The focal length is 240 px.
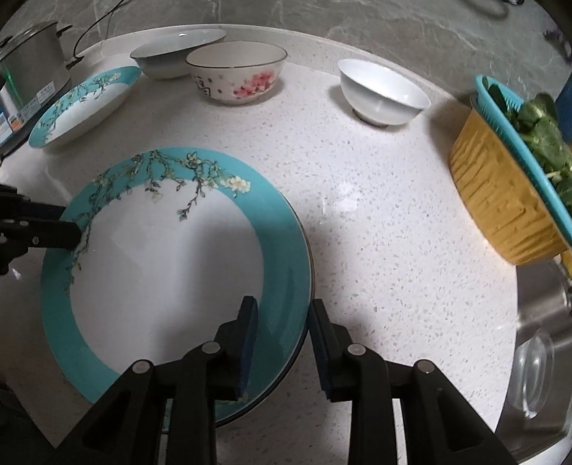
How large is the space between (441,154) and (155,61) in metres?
0.40

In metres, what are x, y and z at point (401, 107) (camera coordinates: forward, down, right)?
(0.192, -0.127, 0.115)

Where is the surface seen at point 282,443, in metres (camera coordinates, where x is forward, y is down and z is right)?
(0.097, 0.123, -0.001)

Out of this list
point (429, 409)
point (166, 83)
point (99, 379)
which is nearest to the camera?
point (429, 409)

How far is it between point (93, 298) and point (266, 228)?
13.7cm

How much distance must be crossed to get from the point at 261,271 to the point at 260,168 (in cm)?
9.2

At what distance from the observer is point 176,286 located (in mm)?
136

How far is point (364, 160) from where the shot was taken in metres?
0.22

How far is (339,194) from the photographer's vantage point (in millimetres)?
189

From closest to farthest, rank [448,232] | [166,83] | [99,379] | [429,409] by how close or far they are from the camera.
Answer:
[429,409] → [99,379] → [448,232] → [166,83]

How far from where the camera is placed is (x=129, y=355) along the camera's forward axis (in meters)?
0.11

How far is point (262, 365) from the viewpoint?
0.349 feet

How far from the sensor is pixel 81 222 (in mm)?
137

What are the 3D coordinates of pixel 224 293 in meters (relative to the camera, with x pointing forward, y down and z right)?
(0.138, 0.037, -0.038)

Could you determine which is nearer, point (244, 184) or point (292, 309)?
point (292, 309)

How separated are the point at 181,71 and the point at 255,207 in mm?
264

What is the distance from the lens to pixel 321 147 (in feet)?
0.71

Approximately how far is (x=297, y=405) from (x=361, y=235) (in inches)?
4.98

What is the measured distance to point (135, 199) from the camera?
16.0 cm

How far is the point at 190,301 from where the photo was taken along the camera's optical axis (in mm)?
133

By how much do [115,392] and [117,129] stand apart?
279 millimetres

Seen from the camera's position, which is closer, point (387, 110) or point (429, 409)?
point (429, 409)
